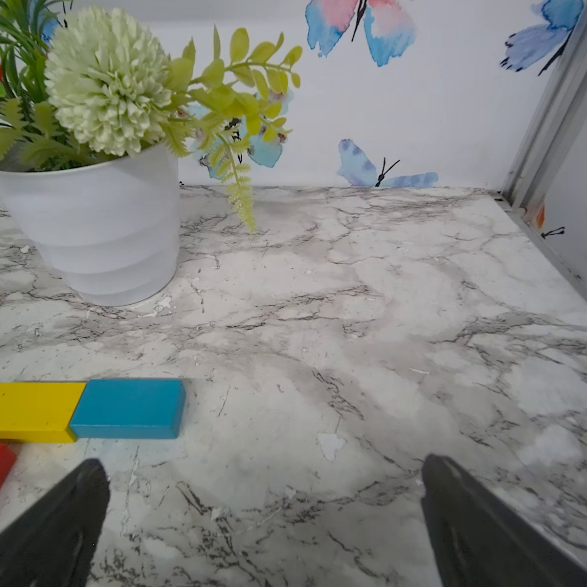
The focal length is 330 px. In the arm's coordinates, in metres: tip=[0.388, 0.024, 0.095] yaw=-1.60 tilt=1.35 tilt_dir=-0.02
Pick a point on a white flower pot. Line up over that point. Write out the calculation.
White flower pot: at (97, 216)
Spot straight below the gripper: (261, 568)
Offset right in the picture ~ -0.102 m
Offset up in the picture ~ 0.144 m
Picture right, in the arm's axes = (cos(yaw), sin(yaw)) = (cos(-1.60), sin(-1.60)) = (-0.029, -1.000)
Picture up, in the arm's axes = (-sin(yaw), cos(yaw)) = (1.000, -0.029)
Move = offset right * picture right + offset up * picture up = -0.102 * (-0.029, -1.000) + 0.144 * (1.000, -0.029) = (0.147, 0.098) m
Target = tip + move = (0.388, 0.024) + (0.147, 0.098) = (0.535, 0.122) m
Length of the move = sqrt(0.147**2 + 0.098**2) = 0.177 m
Lined up already (within 0.02 m)? 0.177 >= 0.02, so no
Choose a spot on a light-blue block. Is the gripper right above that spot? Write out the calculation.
Light-blue block: at (126, 408)
Spot straight below the gripper: (261, 568)
Offset right in the picture ~ -0.079 m
Offset up in the picture ~ 0.066 m
Picture right, in the arm's axes = (cos(yaw), sin(yaw)) = (cos(-1.60), sin(-1.60)) = (-0.029, -1.000)
Picture up, in the arm's axes = (-sin(yaw), cos(yaw)) = (1.000, -0.029)
Move = offset right * picture right + offset up * picture up = -0.079 * (-0.029, -1.000) + 0.066 * (1.000, -0.029) = (0.068, 0.077) m
Target = tip + move = (0.388, 0.024) + (0.068, 0.077) = (0.456, 0.101) m
Length of the move = sqrt(0.068**2 + 0.077**2) = 0.103 m
Lined up (within 0.02 m)? 0.103 >= 0.02, so no
